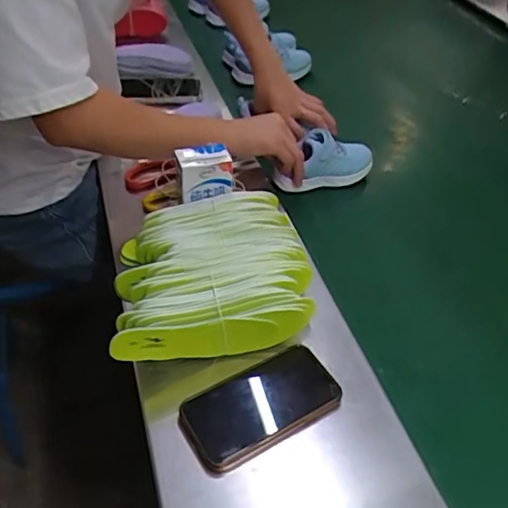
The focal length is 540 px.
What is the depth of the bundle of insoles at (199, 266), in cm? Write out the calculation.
Opposite edges: (115, 278), (311, 278)
True size across the view ≈ 21.8 cm
Size in pixels = 311 − 115 = 196 px
Depth = focal length × true size ÷ size in pixels = 540 × 21.8 ÷ 196 = 60.1 cm
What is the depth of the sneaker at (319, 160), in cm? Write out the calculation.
Opposite edges: (274, 168), (372, 156)
True size across the view ≈ 15.3 cm
Size in pixels = √((372 − 274)² + (168 − 156)²) = 99 px
Depth = focal length × true size ÷ size in pixels = 540 × 15.3 ÷ 99 = 83.5 cm
